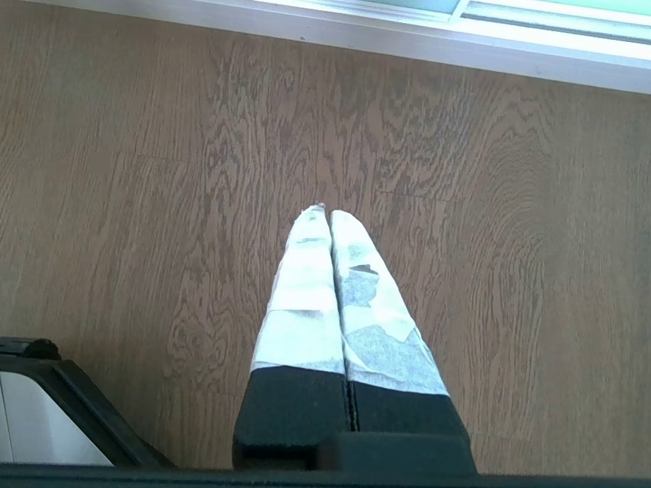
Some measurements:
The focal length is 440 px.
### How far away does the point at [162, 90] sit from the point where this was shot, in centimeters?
65.5 centimeters, roughly.

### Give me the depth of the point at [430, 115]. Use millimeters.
Somewhere near 689 millimeters.

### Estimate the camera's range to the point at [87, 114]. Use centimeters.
I'd say 63.8 centimeters.

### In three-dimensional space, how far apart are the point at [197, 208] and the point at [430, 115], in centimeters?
Looks like 38.2 centimeters.

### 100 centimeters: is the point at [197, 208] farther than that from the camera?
No

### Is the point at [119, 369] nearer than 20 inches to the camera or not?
No

